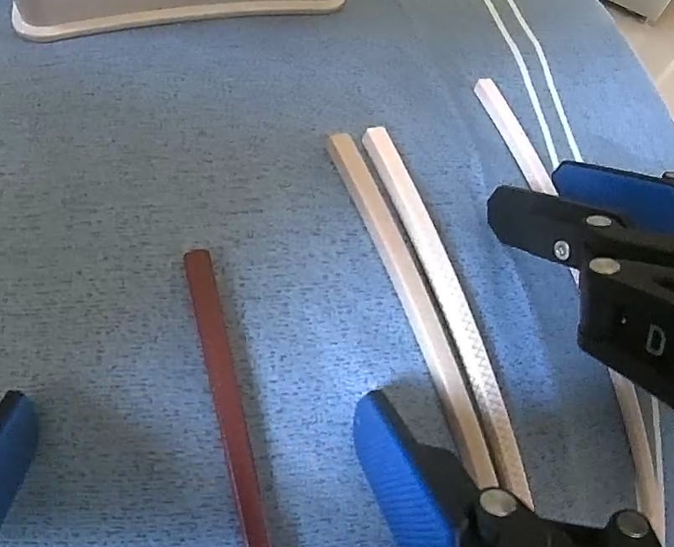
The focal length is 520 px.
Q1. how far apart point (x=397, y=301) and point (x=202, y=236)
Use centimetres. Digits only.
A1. 5.8

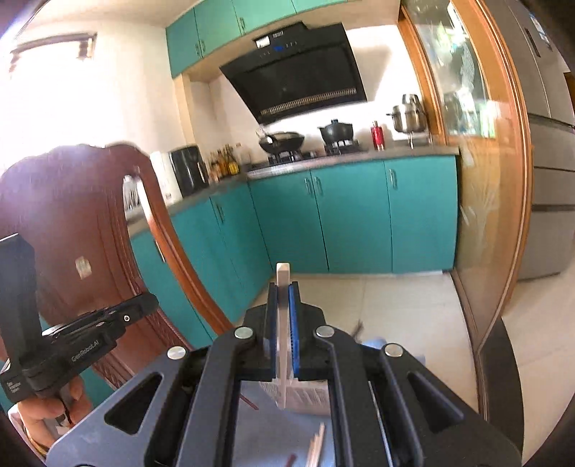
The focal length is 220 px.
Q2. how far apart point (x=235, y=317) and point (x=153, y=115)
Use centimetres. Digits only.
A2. 142.3

